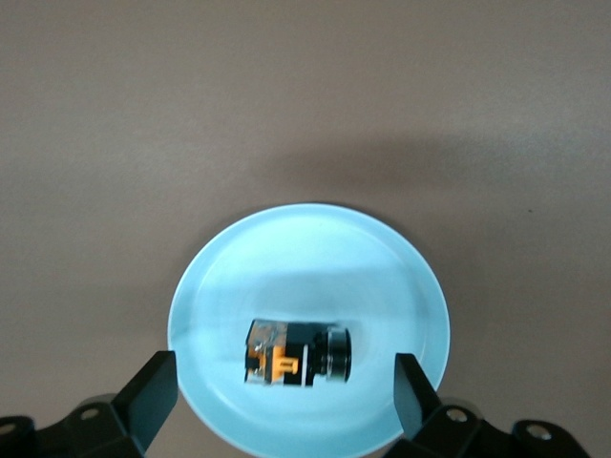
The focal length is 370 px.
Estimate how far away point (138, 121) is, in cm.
23.7
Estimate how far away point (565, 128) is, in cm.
23.6
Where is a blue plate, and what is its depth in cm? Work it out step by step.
Location: (300, 261)
Edge pixels: (168, 331), (449, 331)
Apparent size = 449 - 168 = 281 px
Real size ≈ 18.5 cm
Depth = focal length × real size / apparent size = 370 × 18.5 / 281 = 24.4 cm
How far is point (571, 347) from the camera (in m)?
0.265
